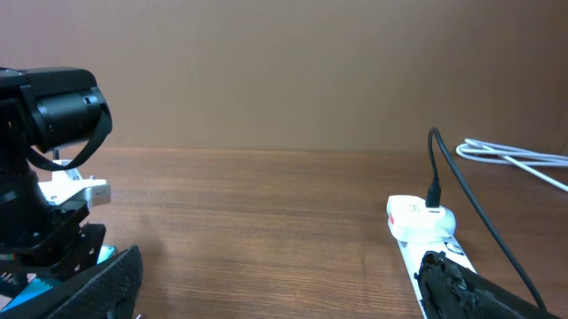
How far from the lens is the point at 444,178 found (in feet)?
1.712

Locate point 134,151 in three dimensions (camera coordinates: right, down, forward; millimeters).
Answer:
(-336, -17, 656)

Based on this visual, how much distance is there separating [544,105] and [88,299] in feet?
2.529

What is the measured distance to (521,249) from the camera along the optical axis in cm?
35.8

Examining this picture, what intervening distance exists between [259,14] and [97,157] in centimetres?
46.2

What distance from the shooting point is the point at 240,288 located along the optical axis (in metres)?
0.310

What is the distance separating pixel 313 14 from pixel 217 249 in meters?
0.439

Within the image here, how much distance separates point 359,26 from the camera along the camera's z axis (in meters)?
0.532

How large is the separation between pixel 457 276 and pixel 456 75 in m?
0.597

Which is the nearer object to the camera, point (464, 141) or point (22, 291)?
point (22, 291)

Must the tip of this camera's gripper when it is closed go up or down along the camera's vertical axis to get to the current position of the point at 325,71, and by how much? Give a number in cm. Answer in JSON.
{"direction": "up", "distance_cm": 20.9}

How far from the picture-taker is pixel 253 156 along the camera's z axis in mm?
621

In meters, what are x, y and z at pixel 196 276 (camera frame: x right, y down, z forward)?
(-0.096, 0.134, 0.325)

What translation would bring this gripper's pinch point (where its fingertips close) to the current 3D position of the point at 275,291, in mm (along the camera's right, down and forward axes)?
(-6, 107, 210)

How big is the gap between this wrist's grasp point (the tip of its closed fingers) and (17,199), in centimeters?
24.1

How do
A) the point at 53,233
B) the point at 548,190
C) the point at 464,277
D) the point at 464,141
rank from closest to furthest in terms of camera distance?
the point at 464,277 → the point at 53,233 → the point at 548,190 → the point at 464,141

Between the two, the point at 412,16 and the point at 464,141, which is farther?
the point at 464,141

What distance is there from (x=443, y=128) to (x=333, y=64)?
0.891ft

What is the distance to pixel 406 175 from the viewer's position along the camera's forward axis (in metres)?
0.535

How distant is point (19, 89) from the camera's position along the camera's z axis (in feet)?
0.700

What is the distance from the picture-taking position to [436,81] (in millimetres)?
565

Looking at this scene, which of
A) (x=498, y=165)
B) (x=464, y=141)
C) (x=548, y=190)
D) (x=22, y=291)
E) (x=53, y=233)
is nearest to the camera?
(x=53, y=233)

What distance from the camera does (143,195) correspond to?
0.486m

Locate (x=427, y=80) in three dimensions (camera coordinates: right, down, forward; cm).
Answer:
(28.9, -15.5, 56.5)

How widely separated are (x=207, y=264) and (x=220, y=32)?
0.430 metres

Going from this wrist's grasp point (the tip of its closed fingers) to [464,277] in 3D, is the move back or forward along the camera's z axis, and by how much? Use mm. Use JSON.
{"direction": "back", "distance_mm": 21}

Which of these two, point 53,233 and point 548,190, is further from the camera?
point 548,190
